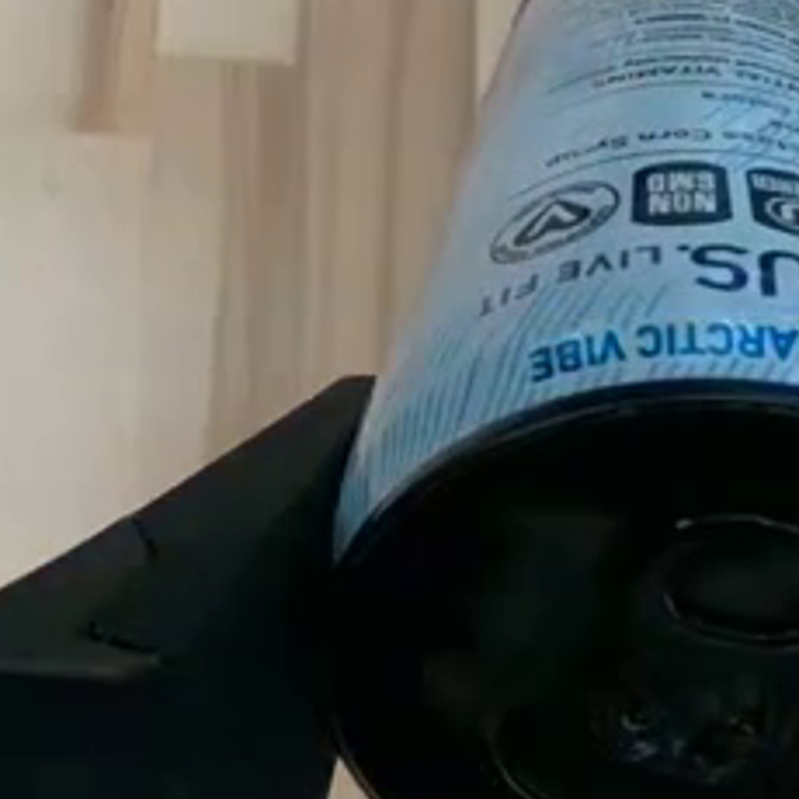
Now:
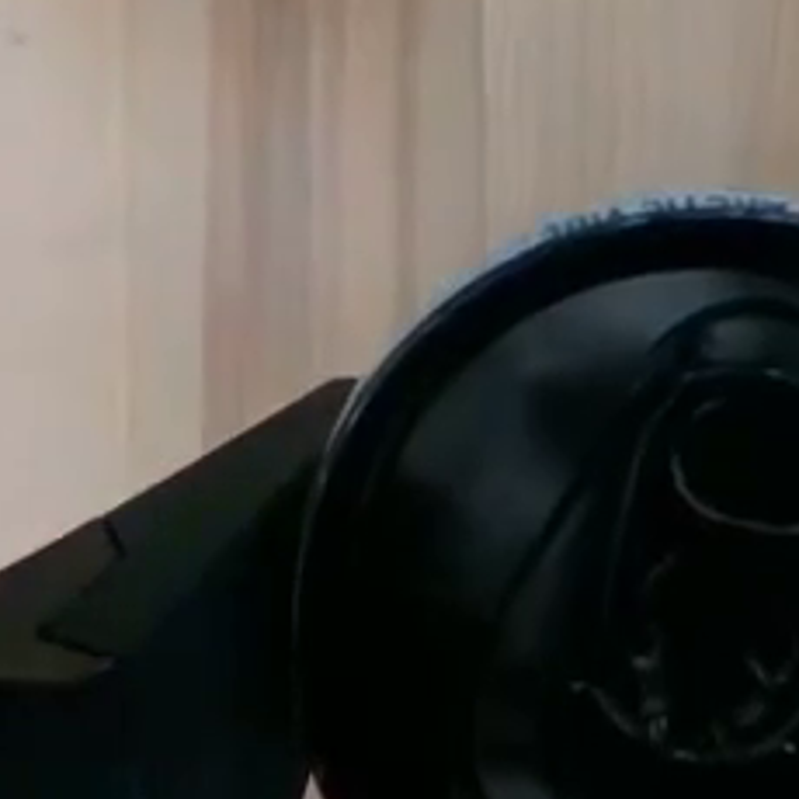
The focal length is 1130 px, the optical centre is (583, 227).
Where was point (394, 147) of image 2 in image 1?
[376, 289]
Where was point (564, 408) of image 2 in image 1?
moved
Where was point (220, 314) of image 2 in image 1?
[223, 428]
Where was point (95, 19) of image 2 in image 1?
[122, 173]
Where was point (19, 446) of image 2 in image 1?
[30, 549]
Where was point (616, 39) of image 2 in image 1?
hidden
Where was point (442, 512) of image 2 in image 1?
moved
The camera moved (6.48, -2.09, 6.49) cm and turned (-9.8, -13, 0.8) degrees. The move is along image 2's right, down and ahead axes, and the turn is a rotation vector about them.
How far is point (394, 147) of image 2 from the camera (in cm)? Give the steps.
Match in image 1: (376, 289)
Lens distortion: small
Corrected for the turn = (376, 289) rotated by (9.8, 13, -0.8) degrees = (634, 96)
Parallax in x = 634 - 394 = 240 px
Pixels from centre = 634 - 583 = 51 px
Depth = (focal length · move right - pixels from centre · move ahead) / parallax = (1130 · 6.48 - 51 · 6.49) / 240 = (7322.4 - 330.99) / 240 = 6991.41 / 240 = 29.1 cm
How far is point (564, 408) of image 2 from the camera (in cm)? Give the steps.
Match in image 1: it moved, so can't triangulate
Depth by eye ≈ 7.9 cm
